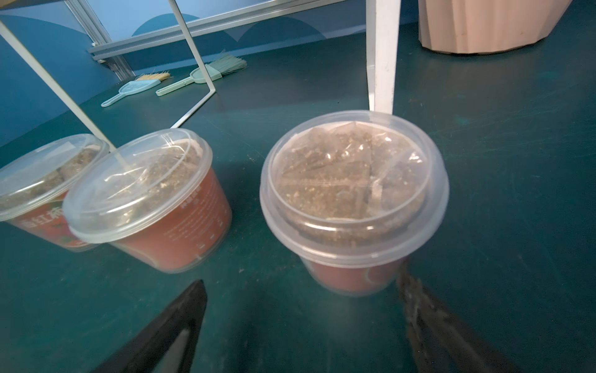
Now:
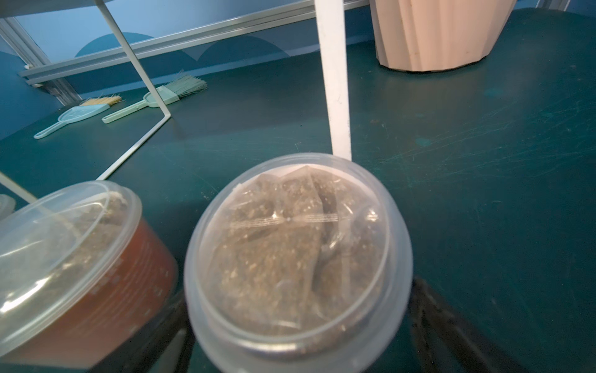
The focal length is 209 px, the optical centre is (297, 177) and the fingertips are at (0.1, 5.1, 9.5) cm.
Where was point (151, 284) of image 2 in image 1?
[216, 214]
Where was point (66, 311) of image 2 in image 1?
[166, 215]
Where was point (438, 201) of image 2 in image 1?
[473, 173]
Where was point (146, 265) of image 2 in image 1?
[213, 198]
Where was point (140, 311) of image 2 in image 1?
[208, 233]
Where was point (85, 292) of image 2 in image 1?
[178, 204]
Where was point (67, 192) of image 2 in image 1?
[152, 138]
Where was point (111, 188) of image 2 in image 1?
[191, 136]
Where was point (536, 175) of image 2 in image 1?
[582, 155]
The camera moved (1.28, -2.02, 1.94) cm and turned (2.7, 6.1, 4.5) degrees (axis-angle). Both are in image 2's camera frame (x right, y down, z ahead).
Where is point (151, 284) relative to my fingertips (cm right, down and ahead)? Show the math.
Same point in image 1: (216, 214)
Lens distortion: small
Without the rotation = (216, 214) rotated by (-2.7, -6.1, -4.5) degrees = (192, 234)
Shift in y = 234 - 284 = -50 px
Pixels from centre = 234 - 177 = 57 px
Depth = (focal length · move down - pixels from centre · move ahead) / shift = (209 · (-2.02) - 57 · 1.94) / (-50) = (-422.18 - 110.58) / (-50) = -532.76 / (-50) = 10.7 cm
Right of the camera ≈ -7.5 cm
Down from the camera ≈ 5.1 cm
From the fingertips = (right, down, depth) - fingertips = (-7.5, 5.1, 10.7) - (0.1, 5.1, 9.5) = (-7.6, 0.0, 1.2) cm
Between the fingers? no
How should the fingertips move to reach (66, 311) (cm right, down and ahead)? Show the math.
Same point in image 1: (166, 215)
Lens distortion: small
Without the rotation = (166, 215) rotated by (-2.7, -6.1, -4.5) degrees = (135, 241)
Shift in y = 241 - 311 = -70 px
Pixels from centre = 241 - 177 = 64 px
Depth = (focal length · move down - pixels from centre · move ahead) / shift = (209 · (-2.02) - 64 · 1.94) / (-70) = (-422.18 - 124.16) / (-70) = -546.34 / (-70) = 7.8 cm
Right of the camera ≈ -8.6 cm
Down from the camera ≈ 4.7 cm
From the fingertips = (right, down, depth) - fingertips = (-8.6, 4.7, 7.8) - (0.1, 5.1, 9.5) = (-8.7, -0.4, -1.7) cm
Between the fingers? no
